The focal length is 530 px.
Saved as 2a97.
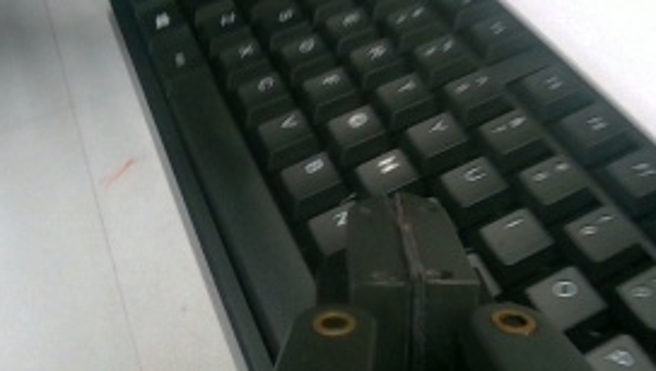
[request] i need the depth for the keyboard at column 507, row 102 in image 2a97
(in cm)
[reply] Its depth is about 15.6 cm.
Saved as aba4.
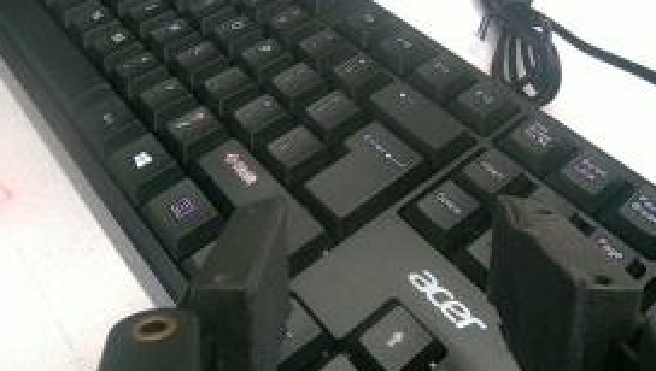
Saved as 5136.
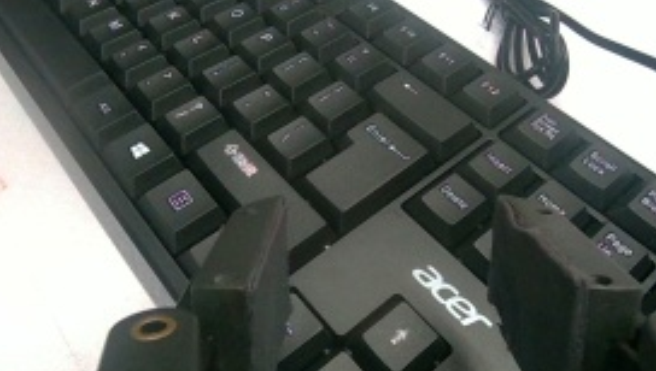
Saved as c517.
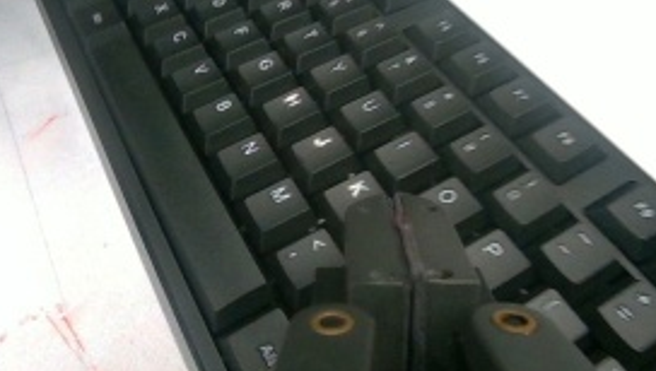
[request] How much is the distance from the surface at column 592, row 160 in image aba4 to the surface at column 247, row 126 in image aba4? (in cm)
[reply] The distance is about 10.6 cm.
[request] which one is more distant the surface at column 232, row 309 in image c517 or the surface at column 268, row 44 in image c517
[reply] Probably the surface at column 268, row 44 in image c517.
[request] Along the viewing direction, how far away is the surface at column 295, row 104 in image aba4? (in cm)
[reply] Its depth is about 17.4 cm.
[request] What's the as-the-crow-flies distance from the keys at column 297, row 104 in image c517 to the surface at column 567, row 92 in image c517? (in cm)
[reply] That's roughly 9.9 cm.
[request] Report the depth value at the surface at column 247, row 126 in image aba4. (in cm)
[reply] Roughly 16.7 cm.
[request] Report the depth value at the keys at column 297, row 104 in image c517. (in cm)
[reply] 15.9 cm, roughly.
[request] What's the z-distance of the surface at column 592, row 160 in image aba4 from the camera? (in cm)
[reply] Roughly 15.4 cm from the viewpoint.
